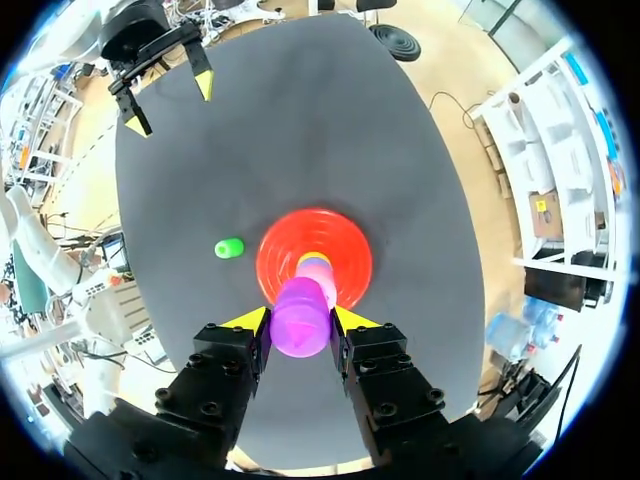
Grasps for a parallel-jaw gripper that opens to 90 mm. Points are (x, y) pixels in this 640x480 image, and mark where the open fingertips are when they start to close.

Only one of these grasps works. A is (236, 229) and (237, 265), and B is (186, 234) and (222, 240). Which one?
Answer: A

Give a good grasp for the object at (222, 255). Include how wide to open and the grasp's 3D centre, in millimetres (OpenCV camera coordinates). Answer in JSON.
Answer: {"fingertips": [[229, 232], [235, 262]], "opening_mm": 45, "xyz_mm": [-112, 21, 298]}

